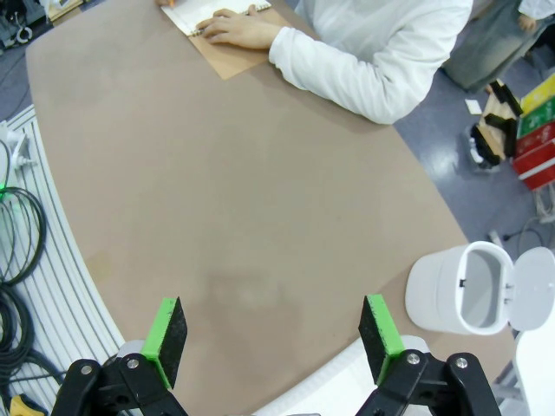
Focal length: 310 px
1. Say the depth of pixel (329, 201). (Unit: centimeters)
51.0 cm.
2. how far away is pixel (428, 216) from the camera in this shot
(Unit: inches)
21.0 in, roughly.
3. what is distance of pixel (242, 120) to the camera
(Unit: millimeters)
That's 522 mm.
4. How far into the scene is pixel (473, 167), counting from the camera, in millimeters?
Estimated at 1657 mm.
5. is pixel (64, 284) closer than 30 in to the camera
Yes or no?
yes
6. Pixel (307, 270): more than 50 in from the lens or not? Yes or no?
no
